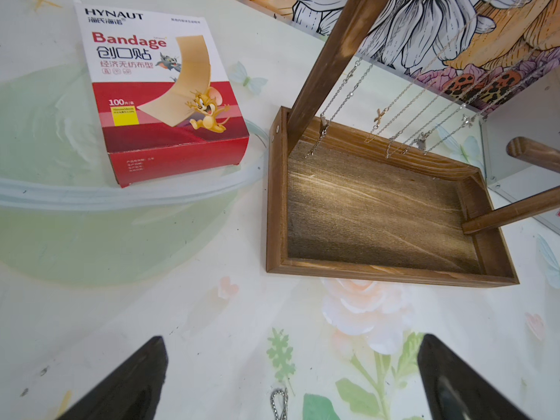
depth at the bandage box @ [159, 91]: 7.9 in
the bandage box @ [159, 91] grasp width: 4.0 in
